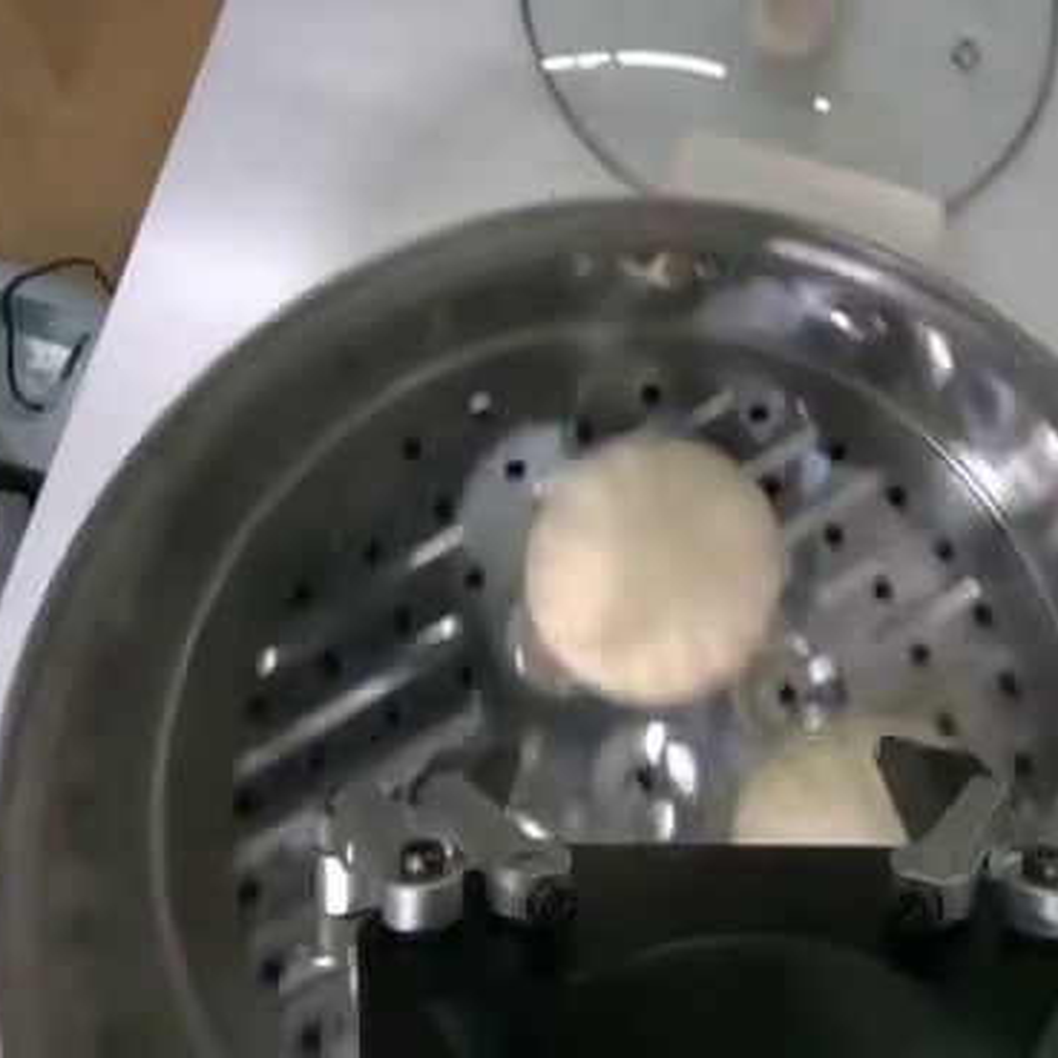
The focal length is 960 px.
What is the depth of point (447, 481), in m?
0.294
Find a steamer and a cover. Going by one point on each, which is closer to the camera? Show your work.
Steamer: at (159, 608), depth ≈ 25.3 cm
Cover: at (792, 73), depth ≈ 48.9 cm
Depths: 25.3 < 48.9
Closer to the camera: steamer
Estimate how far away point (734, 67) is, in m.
0.487
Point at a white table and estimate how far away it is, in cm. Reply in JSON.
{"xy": [346, 130], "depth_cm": 47.6}
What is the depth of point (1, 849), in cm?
20.4
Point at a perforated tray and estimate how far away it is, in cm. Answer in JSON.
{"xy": [375, 705], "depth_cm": 28.3}
